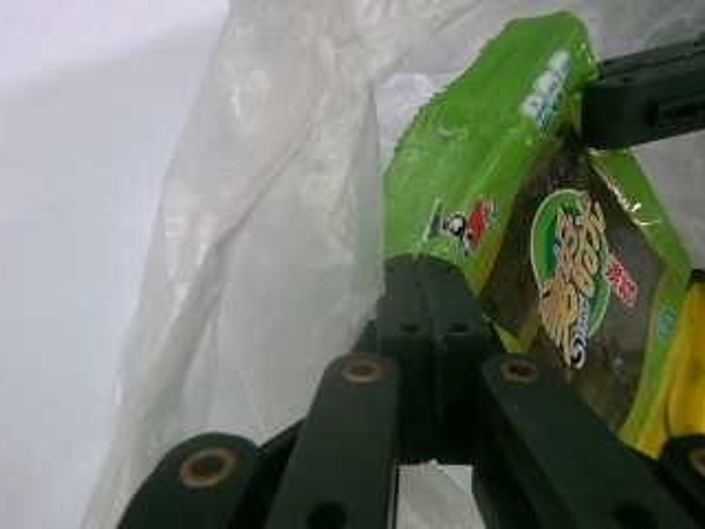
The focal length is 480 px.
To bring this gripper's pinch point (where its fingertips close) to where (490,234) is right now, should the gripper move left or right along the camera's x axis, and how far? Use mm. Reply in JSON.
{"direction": "right", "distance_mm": 23}

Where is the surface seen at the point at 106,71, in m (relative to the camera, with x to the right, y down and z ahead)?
(-0.095, -0.075, 0.187)

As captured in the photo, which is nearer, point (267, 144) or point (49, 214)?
point (49, 214)

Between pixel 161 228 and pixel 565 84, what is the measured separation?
0.471ft

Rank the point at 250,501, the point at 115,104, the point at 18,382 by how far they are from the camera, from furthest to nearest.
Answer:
the point at 115,104, the point at 18,382, the point at 250,501

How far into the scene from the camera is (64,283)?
0.149 meters

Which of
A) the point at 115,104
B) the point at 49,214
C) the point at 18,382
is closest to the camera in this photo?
the point at 18,382

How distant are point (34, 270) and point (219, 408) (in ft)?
0.232

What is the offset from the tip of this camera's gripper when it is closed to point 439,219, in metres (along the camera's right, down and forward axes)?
(0.008, -0.019, 0.004)

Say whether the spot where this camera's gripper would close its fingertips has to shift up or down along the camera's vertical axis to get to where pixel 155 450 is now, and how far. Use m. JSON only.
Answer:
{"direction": "down", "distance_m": 0.046}

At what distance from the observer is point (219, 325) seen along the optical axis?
15.7 cm

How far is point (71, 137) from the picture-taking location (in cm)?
17.0

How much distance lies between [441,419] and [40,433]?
0.113 m

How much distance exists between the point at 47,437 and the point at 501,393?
0.125m

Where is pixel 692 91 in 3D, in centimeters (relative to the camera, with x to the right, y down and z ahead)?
(10.4, -5.3, 14.1)

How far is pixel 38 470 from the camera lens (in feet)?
0.415

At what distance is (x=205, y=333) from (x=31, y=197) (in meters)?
0.072

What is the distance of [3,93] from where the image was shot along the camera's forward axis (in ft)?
0.553

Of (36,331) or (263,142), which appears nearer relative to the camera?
(36,331)

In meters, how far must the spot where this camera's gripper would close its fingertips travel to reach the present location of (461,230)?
0.021

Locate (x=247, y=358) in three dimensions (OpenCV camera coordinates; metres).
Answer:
(-0.033, 0.029, 0.151)

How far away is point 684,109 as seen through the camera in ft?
0.471

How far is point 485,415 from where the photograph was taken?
0.069 metres

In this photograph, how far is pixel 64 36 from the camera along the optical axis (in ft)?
0.615

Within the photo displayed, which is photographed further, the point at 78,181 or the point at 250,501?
the point at 78,181

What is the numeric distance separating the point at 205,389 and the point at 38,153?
9.9 cm

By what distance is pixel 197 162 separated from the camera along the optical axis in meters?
0.185
